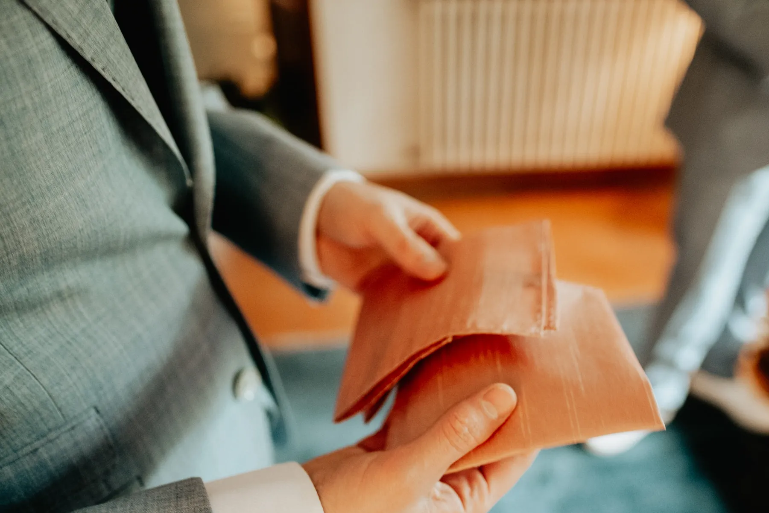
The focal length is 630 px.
Prompt: Could you estimate how far the suit sleeve cuff seen at (x=310, y=227) is from the camera?
Response: 48.3 cm

